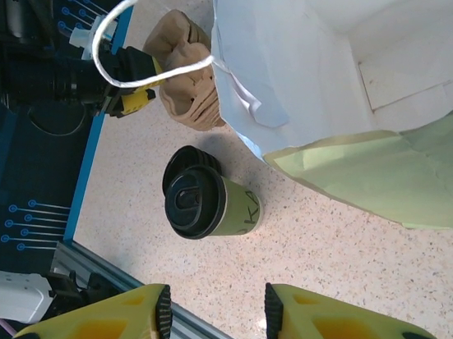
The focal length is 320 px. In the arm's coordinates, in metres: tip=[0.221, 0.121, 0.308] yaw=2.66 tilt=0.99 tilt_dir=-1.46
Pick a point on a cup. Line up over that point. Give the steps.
Cup: at (206, 204)
Going straight down, the gripper lands at: (417, 283)
Error right in the picture ≈ -0.166 m
Error up in the picture ≈ 0.084 m
Picture right, in the arm's axes = (cos(yaw), sin(yaw)) = (cos(2.66), sin(2.66)) = (-0.886, 0.463)
Picture up, in the arm's axes = (-sin(yaw), cos(yaw)) = (-0.463, -0.886)
Move = error right × picture right + error up × picture up = -0.166 × (-0.886, 0.463) + 0.084 × (-0.463, -0.886) = (0.108, -0.151) m
Target = tip + move = (0.221, 0.121) + (0.108, -0.151) = (0.329, -0.030) m
Length of the move = √(0.108² + (-0.151)²) = 0.186 m
Lined up to begin with (within 0.02 m)? 0.186 ≥ 0.02, so no
